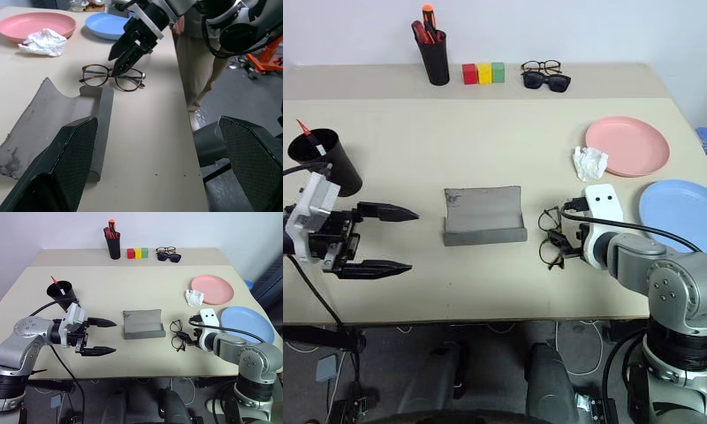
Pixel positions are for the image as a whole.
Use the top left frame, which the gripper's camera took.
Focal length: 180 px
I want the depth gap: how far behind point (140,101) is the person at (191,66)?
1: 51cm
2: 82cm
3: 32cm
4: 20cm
1

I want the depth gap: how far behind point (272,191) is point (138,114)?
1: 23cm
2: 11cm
1

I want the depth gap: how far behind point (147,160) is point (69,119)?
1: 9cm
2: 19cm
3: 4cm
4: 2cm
3

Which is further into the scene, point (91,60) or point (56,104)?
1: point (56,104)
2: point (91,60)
2

